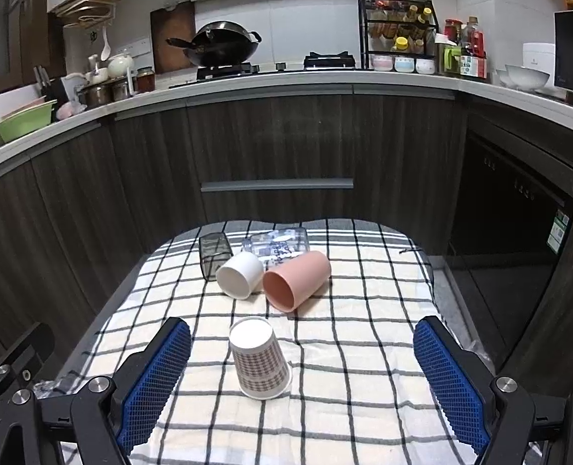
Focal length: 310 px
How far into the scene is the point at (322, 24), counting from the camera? 125.7 centimetres
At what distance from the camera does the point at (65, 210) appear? 88.4 centimetres
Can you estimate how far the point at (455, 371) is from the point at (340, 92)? 100.1 centimetres
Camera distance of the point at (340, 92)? 93.1 centimetres
